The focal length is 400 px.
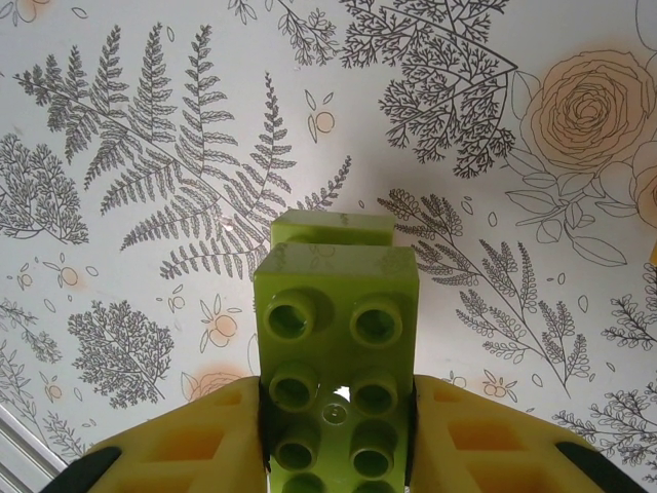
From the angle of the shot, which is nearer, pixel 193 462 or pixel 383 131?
pixel 193 462

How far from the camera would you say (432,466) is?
66mm

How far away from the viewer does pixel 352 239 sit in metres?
0.10

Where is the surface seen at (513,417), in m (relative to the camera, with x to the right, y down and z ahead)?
(0.033, 0.031, 0.071)

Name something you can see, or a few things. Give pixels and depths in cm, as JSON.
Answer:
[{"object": "long lime-green brick", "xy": [334, 339], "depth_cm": 7.9}]

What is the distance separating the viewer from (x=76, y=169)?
0.17 meters

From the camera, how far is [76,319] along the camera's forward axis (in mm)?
199

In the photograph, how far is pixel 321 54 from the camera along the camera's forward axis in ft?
0.47

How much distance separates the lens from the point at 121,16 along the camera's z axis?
153 millimetres

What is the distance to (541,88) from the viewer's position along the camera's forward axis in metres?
0.13

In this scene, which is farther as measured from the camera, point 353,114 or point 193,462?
point 353,114

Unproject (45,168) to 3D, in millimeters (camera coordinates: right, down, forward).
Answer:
(-128, -35, 178)

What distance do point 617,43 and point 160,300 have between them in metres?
0.20

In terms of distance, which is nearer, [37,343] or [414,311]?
[414,311]

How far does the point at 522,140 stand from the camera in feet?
0.46

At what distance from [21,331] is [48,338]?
17 millimetres

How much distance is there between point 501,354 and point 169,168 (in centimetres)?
15.7
